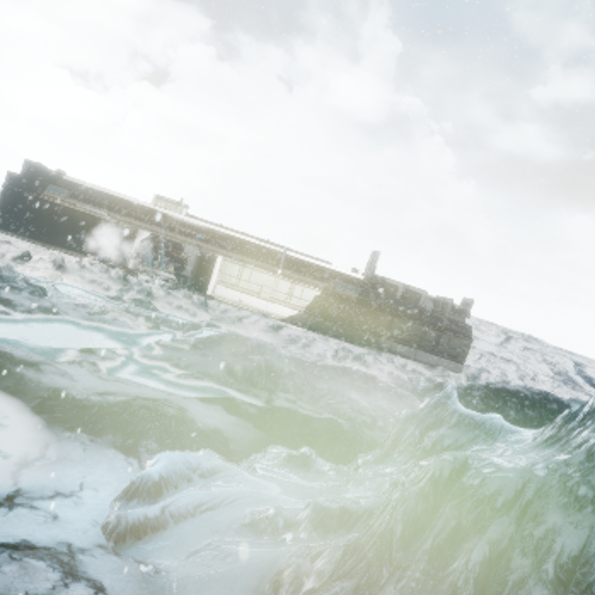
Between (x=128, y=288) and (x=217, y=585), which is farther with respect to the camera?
(x=128, y=288)

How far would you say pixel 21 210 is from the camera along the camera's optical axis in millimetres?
35491

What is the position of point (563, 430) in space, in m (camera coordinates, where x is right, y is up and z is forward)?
(3.90, -1.97, 7.75)

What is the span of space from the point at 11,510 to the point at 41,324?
1382cm

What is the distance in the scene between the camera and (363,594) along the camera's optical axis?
5289 millimetres

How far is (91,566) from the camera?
6.77 metres

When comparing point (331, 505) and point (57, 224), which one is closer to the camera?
point (331, 505)

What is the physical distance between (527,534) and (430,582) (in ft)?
3.30

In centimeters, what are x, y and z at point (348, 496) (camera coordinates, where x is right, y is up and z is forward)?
(83, -323, 854)

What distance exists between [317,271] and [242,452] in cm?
2724

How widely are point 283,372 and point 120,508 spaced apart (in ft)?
38.5

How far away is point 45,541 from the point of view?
23.2 ft

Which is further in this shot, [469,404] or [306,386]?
[469,404]

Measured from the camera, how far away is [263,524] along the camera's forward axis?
7.93 meters

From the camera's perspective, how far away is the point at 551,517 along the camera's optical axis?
495cm

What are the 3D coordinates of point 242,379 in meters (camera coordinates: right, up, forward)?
(-1.92, -2.98, 19.31)

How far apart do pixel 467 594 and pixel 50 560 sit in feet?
16.4

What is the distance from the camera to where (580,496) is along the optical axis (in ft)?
16.4

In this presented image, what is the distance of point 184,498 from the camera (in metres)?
8.60

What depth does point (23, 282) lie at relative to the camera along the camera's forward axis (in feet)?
77.5

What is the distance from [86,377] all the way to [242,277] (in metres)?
22.7

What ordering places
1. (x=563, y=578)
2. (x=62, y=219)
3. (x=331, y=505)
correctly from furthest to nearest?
(x=62, y=219)
(x=331, y=505)
(x=563, y=578)

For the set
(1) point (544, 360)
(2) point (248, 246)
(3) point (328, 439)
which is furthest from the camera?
(1) point (544, 360)
